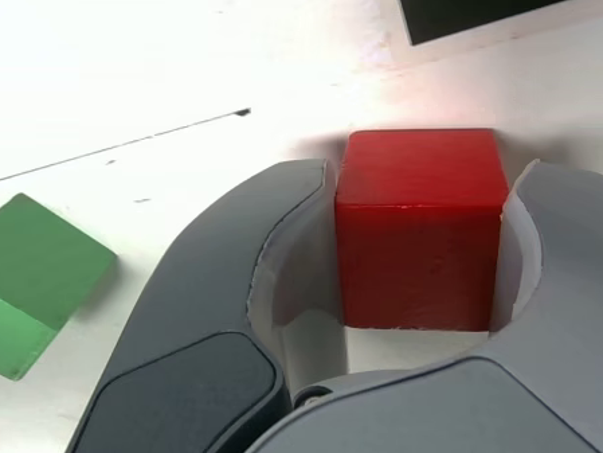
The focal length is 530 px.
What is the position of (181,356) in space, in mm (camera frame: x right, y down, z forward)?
(-17, 18, 75)

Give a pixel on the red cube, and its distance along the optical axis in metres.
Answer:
(419, 227), 0.114 metres

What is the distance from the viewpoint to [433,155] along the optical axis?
0.430 feet

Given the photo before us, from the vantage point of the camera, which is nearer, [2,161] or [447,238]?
[447,238]

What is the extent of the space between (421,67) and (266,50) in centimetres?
4.3

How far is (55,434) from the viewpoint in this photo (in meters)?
0.29

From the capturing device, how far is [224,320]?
0.08 m

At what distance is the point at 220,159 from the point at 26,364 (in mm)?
98

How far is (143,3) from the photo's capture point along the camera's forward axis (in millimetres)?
143

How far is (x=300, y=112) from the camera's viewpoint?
153 mm

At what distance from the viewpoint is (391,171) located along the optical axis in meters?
0.13

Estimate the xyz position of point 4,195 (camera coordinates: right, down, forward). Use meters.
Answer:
(-0.107, -0.011, 0.194)

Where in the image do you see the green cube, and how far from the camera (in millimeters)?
(11, 281), 171 millimeters

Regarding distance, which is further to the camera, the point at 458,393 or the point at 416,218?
the point at 416,218

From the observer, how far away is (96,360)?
0.25 m

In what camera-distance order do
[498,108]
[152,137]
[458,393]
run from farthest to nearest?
[152,137], [498,108], [458,393]

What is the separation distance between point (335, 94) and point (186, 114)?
0.05 metres

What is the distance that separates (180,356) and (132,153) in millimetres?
113

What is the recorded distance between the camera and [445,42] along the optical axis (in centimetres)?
13.4
